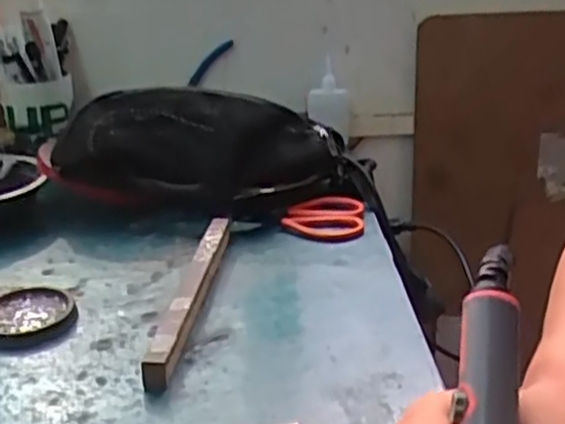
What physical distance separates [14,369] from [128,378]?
0.253ft

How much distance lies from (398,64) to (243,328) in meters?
0.41

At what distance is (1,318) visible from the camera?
52.5cm

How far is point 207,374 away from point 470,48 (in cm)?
52.1

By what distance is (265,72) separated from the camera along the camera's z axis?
84.6cm

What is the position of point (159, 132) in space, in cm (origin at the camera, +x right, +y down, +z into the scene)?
(-11.3, -7.3, 68.3)

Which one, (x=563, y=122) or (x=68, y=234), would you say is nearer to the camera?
(x=68, y=234)

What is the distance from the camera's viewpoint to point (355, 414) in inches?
16.94

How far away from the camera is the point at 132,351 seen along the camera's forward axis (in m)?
0.49

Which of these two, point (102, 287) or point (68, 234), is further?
point (68, 234)

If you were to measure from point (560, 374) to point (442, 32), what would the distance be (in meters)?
0.57

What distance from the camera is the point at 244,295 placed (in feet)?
1.82

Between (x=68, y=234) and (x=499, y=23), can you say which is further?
(x=499, y=23)

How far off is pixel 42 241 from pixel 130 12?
23.1cm

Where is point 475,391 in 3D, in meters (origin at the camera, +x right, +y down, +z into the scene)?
(0.060, 0.056, 0.227)

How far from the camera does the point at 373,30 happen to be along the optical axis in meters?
0.78

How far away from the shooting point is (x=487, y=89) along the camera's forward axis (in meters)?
0.84

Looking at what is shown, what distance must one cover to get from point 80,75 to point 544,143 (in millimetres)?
529

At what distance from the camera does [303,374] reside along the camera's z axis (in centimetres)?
46.0

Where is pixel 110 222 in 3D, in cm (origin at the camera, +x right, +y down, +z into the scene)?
(-15.6, 1.0, 67.1)

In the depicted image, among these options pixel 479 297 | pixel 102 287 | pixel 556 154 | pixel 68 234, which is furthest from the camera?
pixel 556 154

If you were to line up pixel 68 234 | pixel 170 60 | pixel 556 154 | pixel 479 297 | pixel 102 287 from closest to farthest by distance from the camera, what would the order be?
pixel 479 297, pixel 102 287, pixel 68 234, pixel 170 60, pixel 556 154

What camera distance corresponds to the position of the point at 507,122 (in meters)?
0.86
